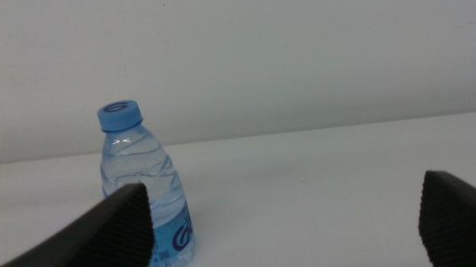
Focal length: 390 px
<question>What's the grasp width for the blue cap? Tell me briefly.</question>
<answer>Measured across, the blue cap comes to 1.3 in.</answer>
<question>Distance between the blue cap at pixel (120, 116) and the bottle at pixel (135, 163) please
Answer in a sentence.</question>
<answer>The real-world distance between the blue cap at pixel (120, 116) and the bottle at pixel (135, 163) is approximately 1.6 in.</answer>
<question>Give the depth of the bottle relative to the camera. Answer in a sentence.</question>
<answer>The camera sees the bottle at a depth of 12.8 in.</answer>
